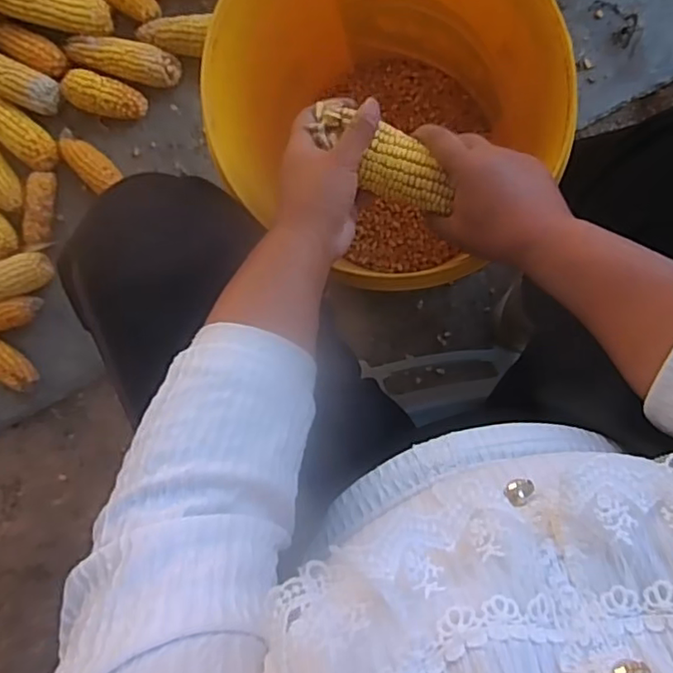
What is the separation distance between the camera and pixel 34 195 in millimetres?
859

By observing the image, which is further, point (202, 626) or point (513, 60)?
point (513, 60)

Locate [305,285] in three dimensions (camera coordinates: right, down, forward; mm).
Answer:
(-14, -36, 414)

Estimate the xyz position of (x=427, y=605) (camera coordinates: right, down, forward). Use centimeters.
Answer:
(3.7, 9.9, 21.8)

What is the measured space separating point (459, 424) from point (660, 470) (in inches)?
12.09

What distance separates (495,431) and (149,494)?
0.209 meters

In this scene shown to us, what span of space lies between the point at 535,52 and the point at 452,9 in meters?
0.112

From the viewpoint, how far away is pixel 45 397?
924 millimetres

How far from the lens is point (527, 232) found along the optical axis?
40.0cm

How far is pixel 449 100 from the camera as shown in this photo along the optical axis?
0.736 metres

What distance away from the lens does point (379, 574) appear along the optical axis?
21.8cm

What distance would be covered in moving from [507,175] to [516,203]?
23mm

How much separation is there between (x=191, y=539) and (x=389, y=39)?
1.974 feet

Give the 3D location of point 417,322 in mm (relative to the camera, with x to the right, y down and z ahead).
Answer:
(130, -22, 850)

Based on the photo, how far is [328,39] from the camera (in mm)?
660

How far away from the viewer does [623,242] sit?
1.235 ft

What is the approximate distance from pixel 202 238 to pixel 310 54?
292 mm

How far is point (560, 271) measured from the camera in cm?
38.6

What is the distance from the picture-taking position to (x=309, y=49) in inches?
25.23
